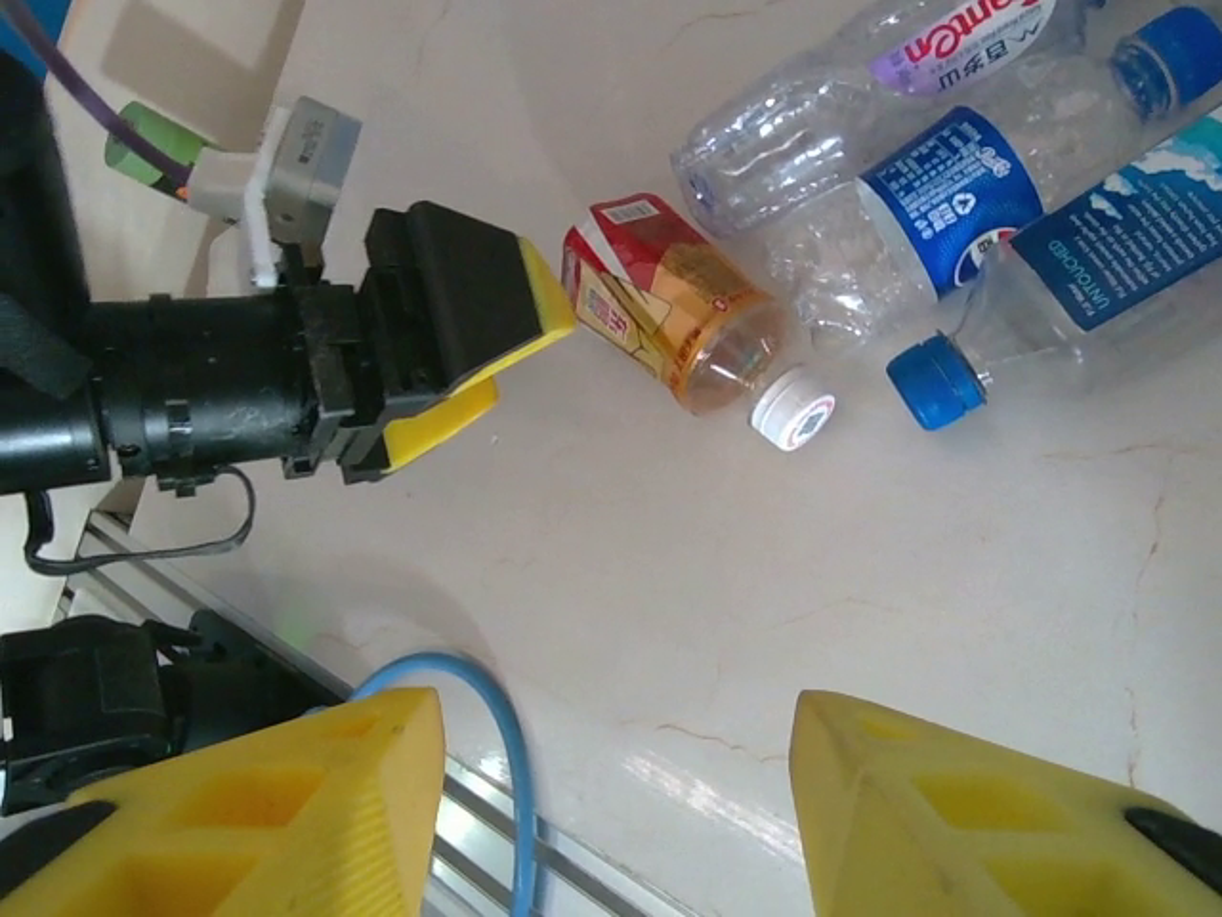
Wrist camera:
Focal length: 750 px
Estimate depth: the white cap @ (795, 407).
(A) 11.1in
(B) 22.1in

(A)

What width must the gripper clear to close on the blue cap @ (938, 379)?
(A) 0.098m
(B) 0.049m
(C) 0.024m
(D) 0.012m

(C)

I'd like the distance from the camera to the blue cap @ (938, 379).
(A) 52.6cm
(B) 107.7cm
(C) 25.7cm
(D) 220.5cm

(C)

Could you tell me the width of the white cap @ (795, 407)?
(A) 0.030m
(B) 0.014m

(A)

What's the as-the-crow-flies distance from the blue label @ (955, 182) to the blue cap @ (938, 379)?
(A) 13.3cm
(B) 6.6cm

(B)

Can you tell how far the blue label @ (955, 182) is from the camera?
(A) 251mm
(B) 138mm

(A)

